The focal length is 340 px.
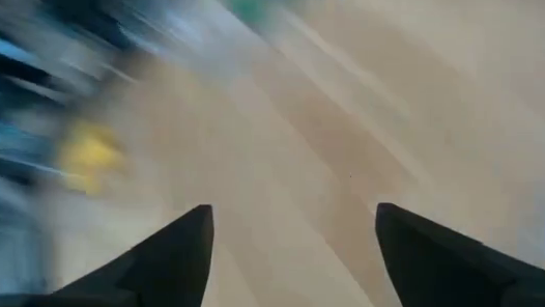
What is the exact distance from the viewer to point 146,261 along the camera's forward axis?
0.067m

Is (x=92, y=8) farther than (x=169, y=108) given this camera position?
Yes

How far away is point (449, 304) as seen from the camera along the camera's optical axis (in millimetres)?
71

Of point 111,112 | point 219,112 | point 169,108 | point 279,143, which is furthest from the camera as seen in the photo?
point 111,112

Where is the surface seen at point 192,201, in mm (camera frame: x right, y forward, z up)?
(-94, 387, -56)

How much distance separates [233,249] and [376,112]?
7.51 inches

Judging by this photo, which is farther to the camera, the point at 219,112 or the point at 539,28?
the point at 219,112

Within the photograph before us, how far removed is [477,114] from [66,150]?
2.052ft

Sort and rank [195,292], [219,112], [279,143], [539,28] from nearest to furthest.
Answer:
[195,292], [539,28], [279,143], [219,112]

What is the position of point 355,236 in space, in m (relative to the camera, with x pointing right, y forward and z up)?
(0.068, 0.271, -0.068)

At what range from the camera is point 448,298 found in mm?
72

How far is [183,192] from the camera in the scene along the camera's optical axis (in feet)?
1.312

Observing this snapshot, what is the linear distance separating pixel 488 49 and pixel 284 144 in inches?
7.50

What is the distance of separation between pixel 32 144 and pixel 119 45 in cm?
26.6

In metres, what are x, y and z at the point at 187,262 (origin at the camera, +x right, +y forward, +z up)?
(-0.021, 0.079, -0.026)

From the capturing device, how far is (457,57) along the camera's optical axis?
0.275 metres

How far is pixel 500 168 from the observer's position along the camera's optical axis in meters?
0.232

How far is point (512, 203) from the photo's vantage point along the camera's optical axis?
22.2 centimetres

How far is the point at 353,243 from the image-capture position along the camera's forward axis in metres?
0.271

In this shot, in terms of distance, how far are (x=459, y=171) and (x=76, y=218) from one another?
0.527m

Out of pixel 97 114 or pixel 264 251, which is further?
pixel 97 114

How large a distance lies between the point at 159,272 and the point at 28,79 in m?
0.695

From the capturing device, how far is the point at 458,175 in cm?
24.5
